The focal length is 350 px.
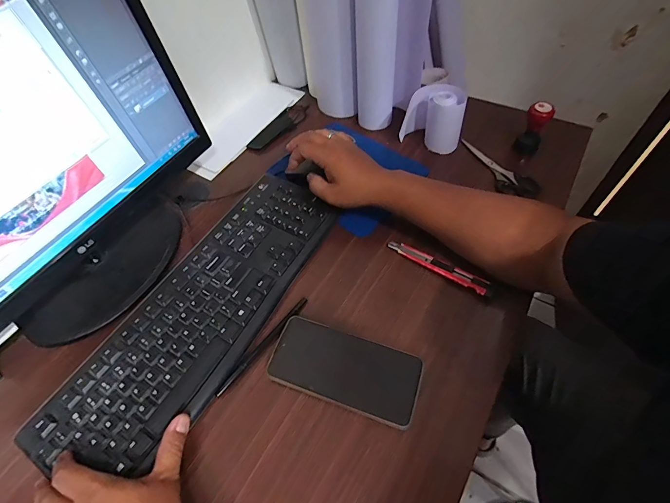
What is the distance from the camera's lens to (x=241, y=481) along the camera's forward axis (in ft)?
1.14

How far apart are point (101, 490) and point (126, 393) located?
10.2cm

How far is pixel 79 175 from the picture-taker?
1.277ft

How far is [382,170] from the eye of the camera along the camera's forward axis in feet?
1.55

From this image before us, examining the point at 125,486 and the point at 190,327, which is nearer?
the point at 125,486

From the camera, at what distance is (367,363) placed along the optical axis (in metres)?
0.39

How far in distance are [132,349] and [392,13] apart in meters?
0.56

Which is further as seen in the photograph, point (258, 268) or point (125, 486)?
point (258, 268)

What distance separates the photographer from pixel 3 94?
316 mm

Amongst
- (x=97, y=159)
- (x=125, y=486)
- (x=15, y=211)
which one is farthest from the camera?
(x=97, y=159)

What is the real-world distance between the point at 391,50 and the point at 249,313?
45.1cm

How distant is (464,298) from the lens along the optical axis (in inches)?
17.08

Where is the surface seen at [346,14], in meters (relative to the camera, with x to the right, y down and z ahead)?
(0.018, -0.348, 0.513)

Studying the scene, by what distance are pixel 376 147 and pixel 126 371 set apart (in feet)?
1.59

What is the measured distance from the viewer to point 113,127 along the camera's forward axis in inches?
15.75

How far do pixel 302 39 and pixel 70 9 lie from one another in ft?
1.30

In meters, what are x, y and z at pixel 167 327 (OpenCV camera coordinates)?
(-0.203, 0.093, 0.425)

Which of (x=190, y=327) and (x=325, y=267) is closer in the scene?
(x=190, y=327)

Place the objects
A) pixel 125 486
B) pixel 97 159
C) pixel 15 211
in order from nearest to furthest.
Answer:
pixel 125 486 < pixel 15 211 < pixel 97 159

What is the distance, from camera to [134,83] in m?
0.40

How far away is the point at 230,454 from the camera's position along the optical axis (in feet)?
1.18

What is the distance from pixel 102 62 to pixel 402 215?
15.05 inches

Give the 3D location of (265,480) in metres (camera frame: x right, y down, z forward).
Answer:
(-0.070, 0.227, 0.348)
